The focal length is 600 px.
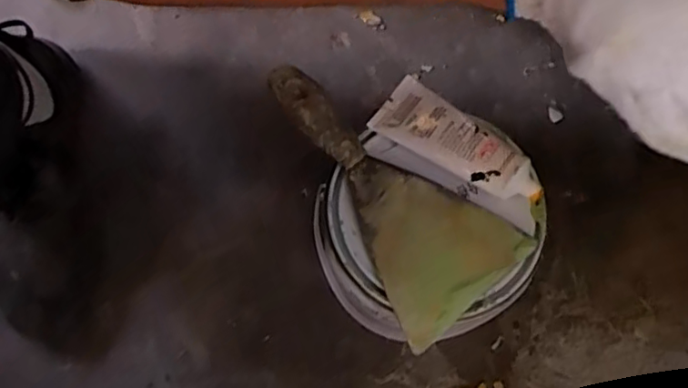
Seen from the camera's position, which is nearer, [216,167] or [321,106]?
[321,106]

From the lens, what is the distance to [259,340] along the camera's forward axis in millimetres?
552

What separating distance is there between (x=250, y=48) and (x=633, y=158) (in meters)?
0.403

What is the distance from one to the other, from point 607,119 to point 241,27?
0.387m

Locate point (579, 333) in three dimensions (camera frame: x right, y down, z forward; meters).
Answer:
(0.215, 0.128, 0.547)

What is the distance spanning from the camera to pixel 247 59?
0.620 metres

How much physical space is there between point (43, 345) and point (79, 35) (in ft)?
1.066

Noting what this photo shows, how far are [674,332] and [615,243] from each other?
9.4cm

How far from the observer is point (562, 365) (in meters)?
0.543

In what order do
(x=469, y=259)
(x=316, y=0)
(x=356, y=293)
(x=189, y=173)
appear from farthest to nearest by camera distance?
(x=189, y=173) → (x=356, y=293) → (x=469, y=259) → (x=316, y=0)

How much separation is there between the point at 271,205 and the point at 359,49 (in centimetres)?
18.6

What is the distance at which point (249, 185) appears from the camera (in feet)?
1.947

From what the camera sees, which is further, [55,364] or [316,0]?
[55,364]

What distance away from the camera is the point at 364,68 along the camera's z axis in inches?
24.21

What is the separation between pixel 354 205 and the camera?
424 mm

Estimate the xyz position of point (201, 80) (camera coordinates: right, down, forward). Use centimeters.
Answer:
(-14.8, -11.8, 62.3)

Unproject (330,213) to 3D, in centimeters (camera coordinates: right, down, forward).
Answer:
(-0.9, 1.4, 42.3)

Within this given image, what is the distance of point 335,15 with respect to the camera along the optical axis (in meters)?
0.633

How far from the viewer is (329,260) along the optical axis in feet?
1.612

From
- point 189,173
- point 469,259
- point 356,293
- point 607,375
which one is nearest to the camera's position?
point 469,259

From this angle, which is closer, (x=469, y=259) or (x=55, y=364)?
(x=469, y=259)

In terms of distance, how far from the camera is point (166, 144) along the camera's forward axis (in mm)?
613

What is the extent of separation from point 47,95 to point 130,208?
0.129m
